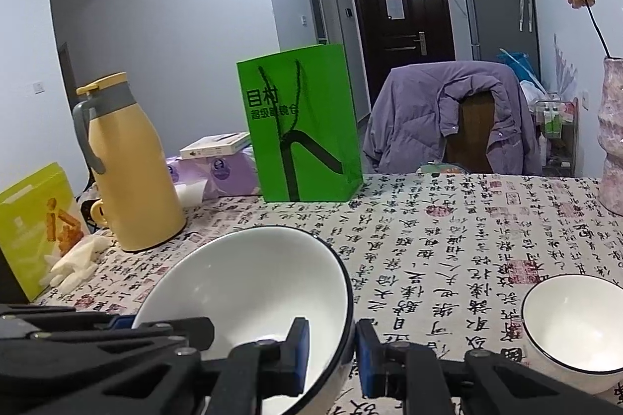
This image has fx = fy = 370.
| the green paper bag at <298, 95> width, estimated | 7.5 inches |
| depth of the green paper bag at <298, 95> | 22.8 inches |
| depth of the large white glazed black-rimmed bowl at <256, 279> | 7.4 inches |
